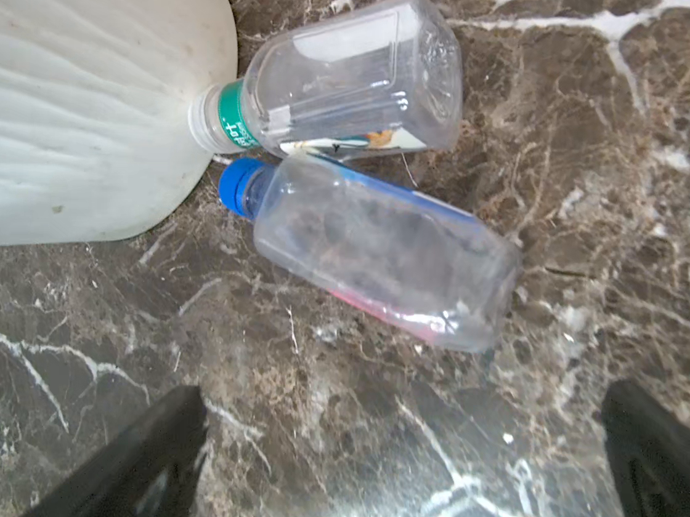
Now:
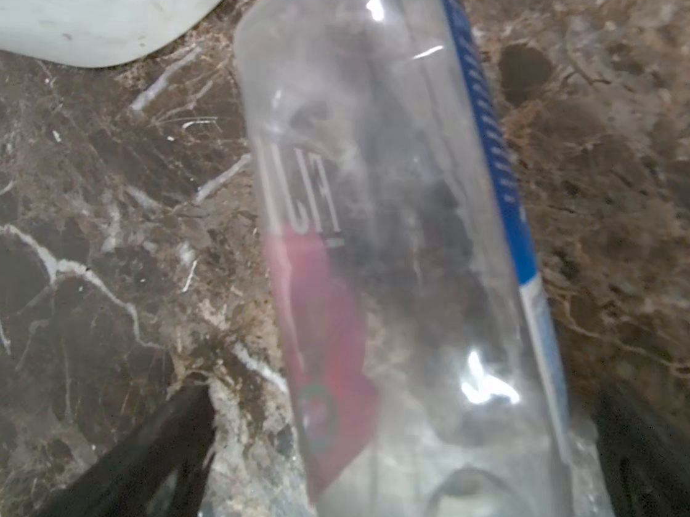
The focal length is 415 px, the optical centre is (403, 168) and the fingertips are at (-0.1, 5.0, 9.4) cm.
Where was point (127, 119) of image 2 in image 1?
[137, 269]
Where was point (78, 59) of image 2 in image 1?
[106, 239]
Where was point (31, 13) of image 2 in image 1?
[84, 229]
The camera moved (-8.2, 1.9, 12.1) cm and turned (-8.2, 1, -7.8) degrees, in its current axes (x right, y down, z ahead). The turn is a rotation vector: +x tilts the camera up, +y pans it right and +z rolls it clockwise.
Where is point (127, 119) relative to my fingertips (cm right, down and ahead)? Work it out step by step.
In image 1: (137, 269)
Lens distortion: small, but non-square pixels can throw off triangulation
Depth by eye ≈ 18.0 cm
Right of the camera = (x − centre x) × depth ÷ focal length = (127 − 403) × 18.0 ÷ 415 = -12.0 cm
Down from the camera = (y − centre y) × depth ÷ focal length = (119 − 168) × 18.0 ÷ 415 = -2.1 cm
Offset = (right, down, depth) − fingertips = (-12.0, -2.1, 18.0) − (-0.1, 5.0, 9.4) = (-11.9, -7.1, 8.6) cm
Between the fingers? no
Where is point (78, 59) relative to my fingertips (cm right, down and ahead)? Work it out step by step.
In image 1: (106, 239)
Lens distortion: small, but non-square pixels can throw off triangulation
Depth by eye ≈ 17.1 cm
Right of the camera ≈ -13.4 cm
Down from the camera ≈ -4.2 cm
Offset = (right, down, depth) − fingertips = (-13.4, -4.2, 17.1) − (-0.1, 5.0, 9.4) = (-13.3, -9.2, 7.7) cm
Between the fingers? no
